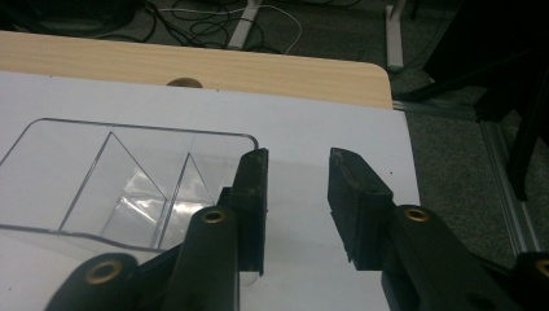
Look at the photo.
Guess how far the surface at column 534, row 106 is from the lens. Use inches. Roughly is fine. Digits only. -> 33
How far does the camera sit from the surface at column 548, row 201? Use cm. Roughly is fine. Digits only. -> 87
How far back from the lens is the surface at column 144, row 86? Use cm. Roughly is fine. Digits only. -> 32
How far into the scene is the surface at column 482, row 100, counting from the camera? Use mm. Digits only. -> 1028
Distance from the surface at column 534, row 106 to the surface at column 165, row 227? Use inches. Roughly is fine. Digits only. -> 42
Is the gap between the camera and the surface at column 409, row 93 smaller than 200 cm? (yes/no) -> yes
